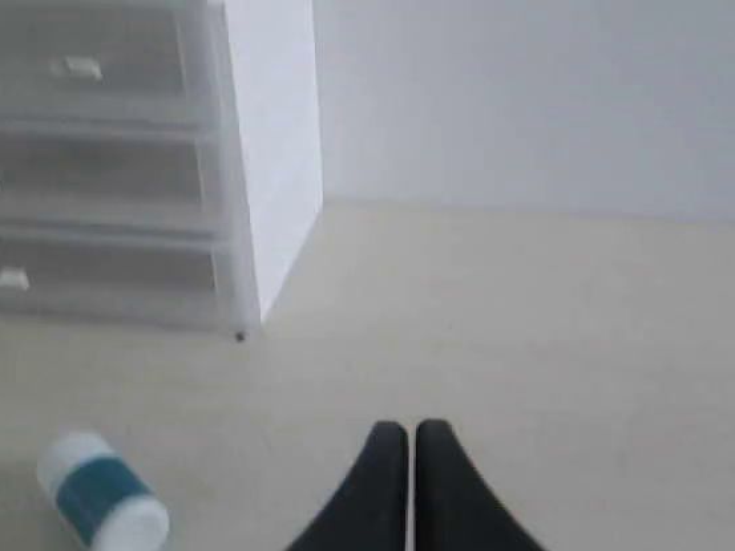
- forward gap from the gripper tips along the tool axis to the white lid at (129, 541) (centimetres): 15
- the white lid at (129, 541) lateral offset from jaws (centimetres; use signs: + is left): 14
